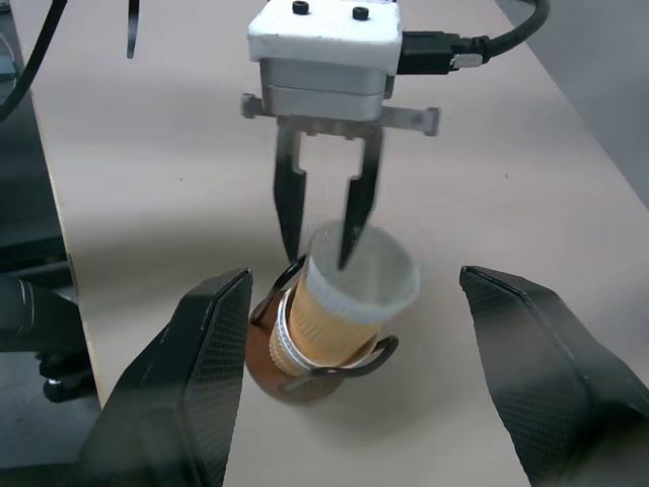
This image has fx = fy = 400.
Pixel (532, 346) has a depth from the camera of 3 in.
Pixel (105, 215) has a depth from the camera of 15 in.
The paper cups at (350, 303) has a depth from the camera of 8 in.
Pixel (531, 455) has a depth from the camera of 3 in.
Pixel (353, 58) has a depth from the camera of 5 in.
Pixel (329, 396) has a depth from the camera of 14 in.
